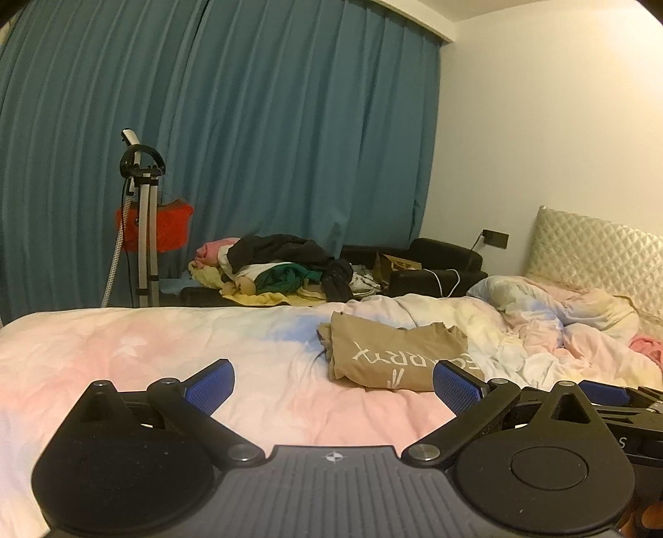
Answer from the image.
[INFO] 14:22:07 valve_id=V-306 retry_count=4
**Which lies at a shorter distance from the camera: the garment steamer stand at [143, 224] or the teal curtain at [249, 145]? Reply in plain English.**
Closer: the garment steamer stand

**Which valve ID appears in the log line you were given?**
The valve ID is V-306.

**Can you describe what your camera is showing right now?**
A bedroom with a bed covered in pale pastel bedding, a tan bag with white lettering on it, a pile of clothes behind it, and a long blue-green curtain, with black gripper parts in the foreground.

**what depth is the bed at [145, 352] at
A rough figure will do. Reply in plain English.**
Approximately 0.5 m.

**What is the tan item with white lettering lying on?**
The bed

